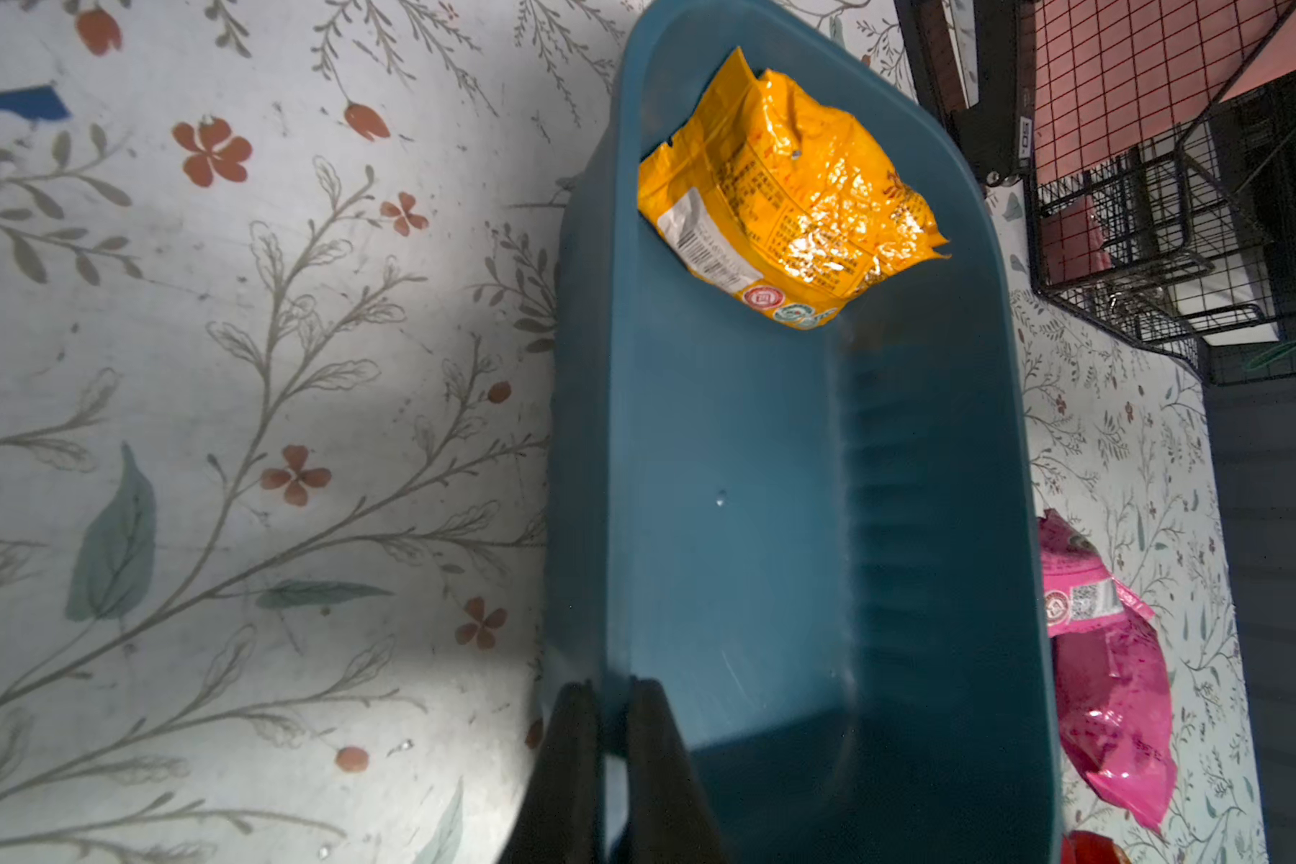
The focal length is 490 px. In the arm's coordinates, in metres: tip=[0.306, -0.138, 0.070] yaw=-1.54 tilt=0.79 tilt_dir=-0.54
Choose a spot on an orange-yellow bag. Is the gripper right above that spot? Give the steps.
Orange-yellow bag: at (775, 196)
Going straight down, the gripper lands at: (516, 645)
Error right in the picture: about 0.065 m
Error up in the picture: about 0.128 m
Picture right, in the arm's axes = (cos(yaw), sin(yaw)) = (cos(-1.54), sin(-1.54)) = (0.031, -1.000)
Picture up, in the arm's axes = (-sin(yaw), cos(yaw)) = (1.000, 0.031)
Move = error right * picture right + error up * picture up = 0.065 * (0.031, -1.000) + 0.128 * (1.000, 0.031) = (0.130, -0.061) m
Goal = tip + move = (0.306, -0.138) + (0.130, -0.061) = (0.436, -0.199) m
Distance to move = sqrt(0.130^2 + (-0.061)^2) = 0.144 m
Lined up (within 0.02 m)? 0.144 >= 0.02, so no
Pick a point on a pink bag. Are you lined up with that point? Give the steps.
Pink bag: at (1106, 649)
Going straight down, the gripper lands at: (516, 645)
Error right in the picture: about 0.321 m
Error up in the picture: about -0.032 m
Picture right, in the arm's axes = (cos(yaw), sin(yaw)) = (cos(-1.54), sin(-1.54)) = (0.031, -1.000)
Picture up, in the arm's axes = (-sin(yaw), cos(yaw)) = (1.000, 0.031)
Move = error right * picture right + error up * picture up = 0.321 * (0.031, -1.000) + (-0.032) * (1.000, 0.031) = (-0.022, -0.322) m
Goal = tip + move = (0.306, -0.138) + (-0.022, -0.322) = (0.284, -0.460) m
Distance to move = sqrt((-0.022)^2 + (-0.322)^2) = 0.323 m
Lined up (within 0.02 m)? 0.323 >= 0.02, so no
